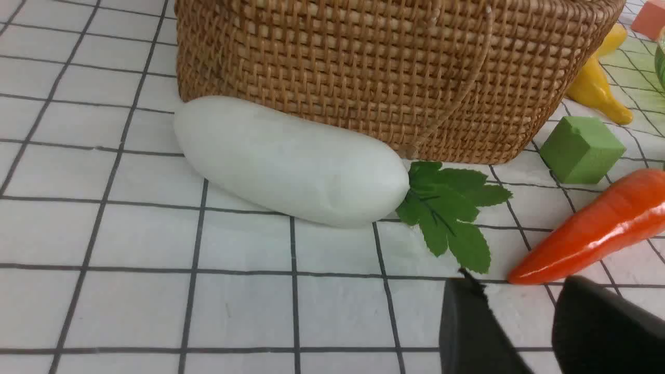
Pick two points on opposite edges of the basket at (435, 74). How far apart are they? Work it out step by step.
Real size ~ 24.0 cm
Opposite edges: (178, 81), (571, 81)
Apparent size = 571 - 178 = 393 px
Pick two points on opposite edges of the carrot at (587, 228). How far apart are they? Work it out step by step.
Real size ~ 3.1 cm
Opposite edges: (579, 210), (601, 258)
Apparent size = sqrt((601 - 579)**2 + (258 - 210)**2) = 53 px
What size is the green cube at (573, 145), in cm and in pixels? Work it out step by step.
Real size ~ 4.7 cm
Opposite edges: (554, 129), (606, 173)
Apparent size = sqrt((606 - 554)**2 + (173 - 129)**2) = 68 px
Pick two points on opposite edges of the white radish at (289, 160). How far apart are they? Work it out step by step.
Real size ~ 5.4 cm
Opposite edges: (275, 210), (301, 118)
Apparent size = sqrt((301 - 275)**2 + (210 - 118)**2) = 96 px
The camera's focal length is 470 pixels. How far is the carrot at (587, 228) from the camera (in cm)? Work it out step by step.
Depth = focal length * real size / apparent size = 470 * 3.1 / 53 = 27.5 cm
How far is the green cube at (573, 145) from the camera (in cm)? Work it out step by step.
Depth = focal length * real size / apparent size = 470 * 4.7 / 68 = 32.5 cm
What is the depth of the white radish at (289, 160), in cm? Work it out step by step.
Depth = focal length * real size / apparent size = 470 * 5.4 / 96 = 26.4 cm
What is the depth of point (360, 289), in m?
0.252
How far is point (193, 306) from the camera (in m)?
0.224
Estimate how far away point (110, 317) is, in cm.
21.2
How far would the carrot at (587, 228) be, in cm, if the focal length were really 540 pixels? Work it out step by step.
Depth = focal length * real size / apparent size = 540 * 3.1 / 53 = 31.6 cm
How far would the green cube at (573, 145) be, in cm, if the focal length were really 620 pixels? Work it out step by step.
Depth = focal length * real size / apparent size = 620 * 4.7 / 68 = 42.9 cm
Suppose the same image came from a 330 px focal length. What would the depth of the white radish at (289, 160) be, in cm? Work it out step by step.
Depth = focal length * real size / apparent size = 330 * 5.4 / 96 = 18.6 cm
